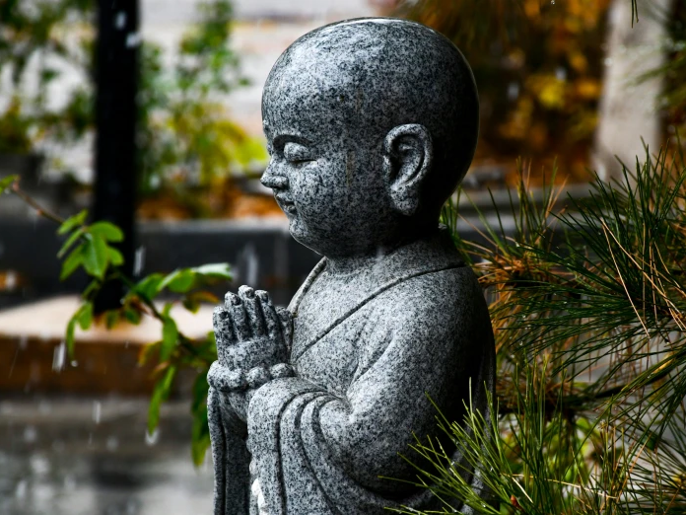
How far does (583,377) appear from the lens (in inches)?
324

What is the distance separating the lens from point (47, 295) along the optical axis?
1645 cm

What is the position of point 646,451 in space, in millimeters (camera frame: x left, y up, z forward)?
(-562, -359, 3361)

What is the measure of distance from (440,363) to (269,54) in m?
20.7

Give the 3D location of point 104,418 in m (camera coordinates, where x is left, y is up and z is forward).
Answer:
(1.53, -1.04, 11.69)

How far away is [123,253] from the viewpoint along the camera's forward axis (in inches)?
475

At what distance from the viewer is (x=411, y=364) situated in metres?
3.46

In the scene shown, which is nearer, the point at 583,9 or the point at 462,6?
the point at 462,6

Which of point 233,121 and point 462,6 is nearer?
point 462,6

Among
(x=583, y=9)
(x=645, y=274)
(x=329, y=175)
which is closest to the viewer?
(x=645, y=274)

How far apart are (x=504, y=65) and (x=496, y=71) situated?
1.26ft

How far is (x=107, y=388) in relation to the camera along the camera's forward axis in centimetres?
1211

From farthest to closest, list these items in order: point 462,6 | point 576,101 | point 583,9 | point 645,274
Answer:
point 576,101
point 583,9
point 462,6
point 645,274

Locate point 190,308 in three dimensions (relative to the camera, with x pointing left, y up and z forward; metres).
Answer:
(0.50, -0.17, 5.93)

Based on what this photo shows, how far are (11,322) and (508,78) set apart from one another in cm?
1208

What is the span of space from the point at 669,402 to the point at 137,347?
8.74 meters

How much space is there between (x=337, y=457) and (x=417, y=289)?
38 centimetres

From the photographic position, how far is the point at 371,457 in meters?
3.44

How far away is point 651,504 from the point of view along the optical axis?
4.27 metres

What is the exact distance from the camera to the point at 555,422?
4115 mm

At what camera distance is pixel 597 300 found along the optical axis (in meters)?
3.36

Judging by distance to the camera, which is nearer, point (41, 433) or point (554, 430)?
point (554, 430)

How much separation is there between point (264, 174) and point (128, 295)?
2.08 m
